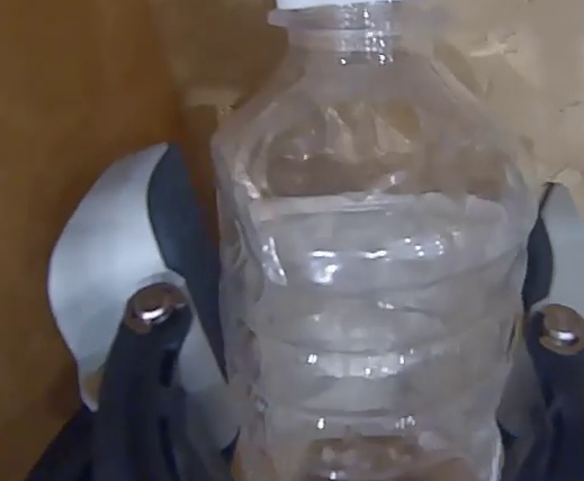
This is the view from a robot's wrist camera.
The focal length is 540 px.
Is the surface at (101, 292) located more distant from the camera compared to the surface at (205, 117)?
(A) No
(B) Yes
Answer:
A
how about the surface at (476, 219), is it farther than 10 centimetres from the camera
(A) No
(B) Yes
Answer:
A
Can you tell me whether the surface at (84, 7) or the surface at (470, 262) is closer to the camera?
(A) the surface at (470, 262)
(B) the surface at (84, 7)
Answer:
A
